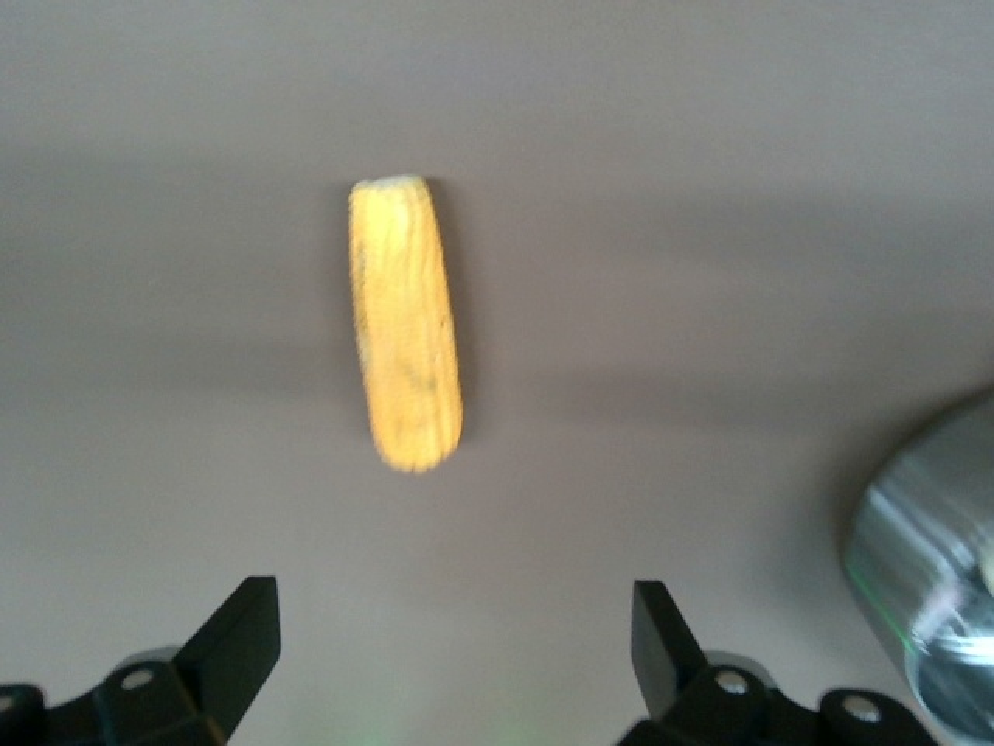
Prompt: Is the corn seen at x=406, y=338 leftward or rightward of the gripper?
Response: Left

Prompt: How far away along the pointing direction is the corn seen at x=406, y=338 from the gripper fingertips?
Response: Approx. 13.9 cm

